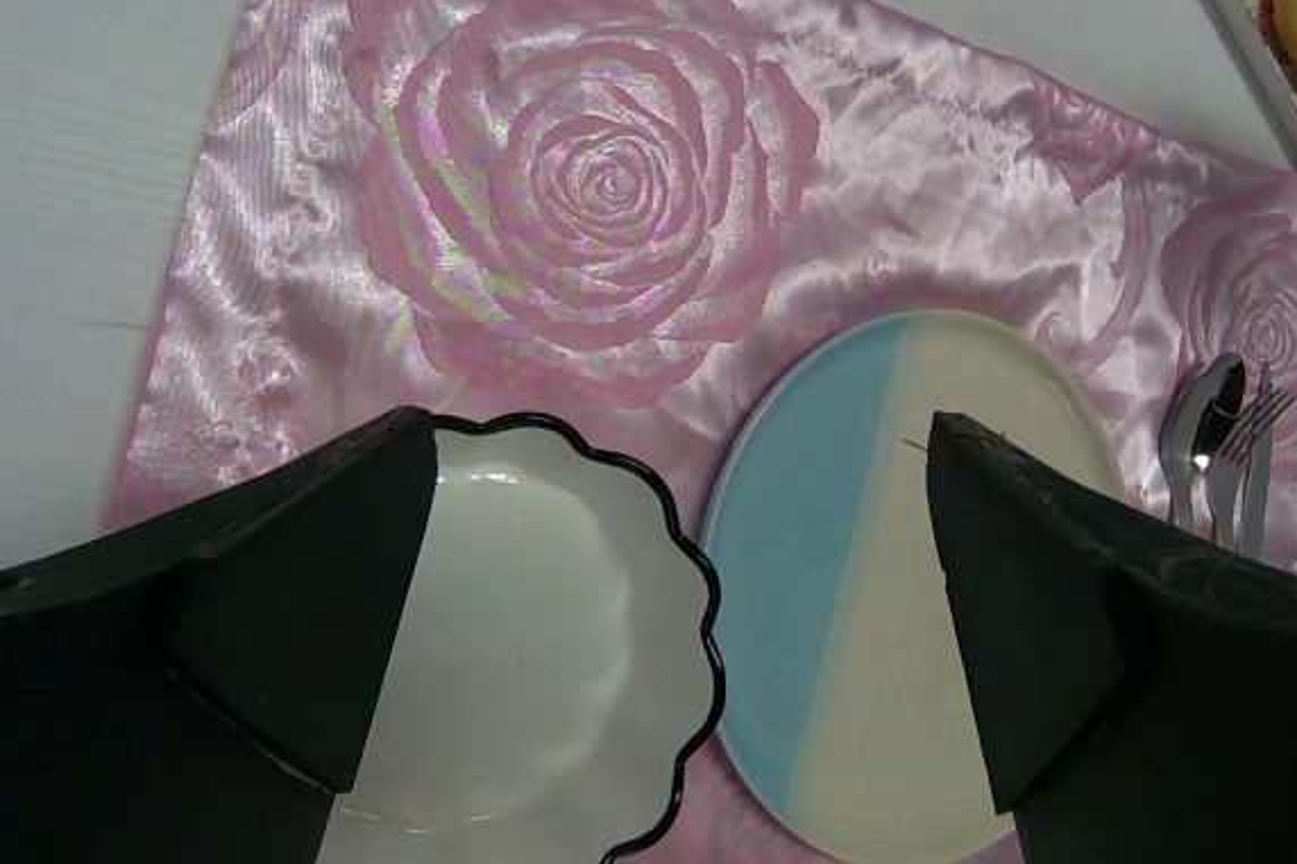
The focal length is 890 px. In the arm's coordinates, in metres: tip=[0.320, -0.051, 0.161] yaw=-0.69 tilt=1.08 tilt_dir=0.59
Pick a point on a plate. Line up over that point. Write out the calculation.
Plate: at (849, 731)
Where the gripper would land: (511, 435)
Gap right in the picture ≈ 0.138 m
Gap up in the picture ≈ -0.107 m
Picture right, in the arm's axes = (cos(yaw), sin(yaw)) = (cos(-0.69), sin(-0.69)) = (0.771, -0.637)
Picture up, in the arm's axes = (-sin(yaw), cos(yaw)) = (0.637, 0.771)
Move = gap right × picture right + gap up × picture up = 0.138 × (0.771, -0.637) + (-0.107) × (0.637, 0.771) = (0.038, -0.170) m
New position = tip + move = (0.320, -0.051) + (0.038, -0.170) = (0.358, -0.221) m
Distance to move = √(0.038² + (-0.170)²) = 0.174 m
Lined up already (within 0.02 m)? 0.174 ≥ 0.02, so no
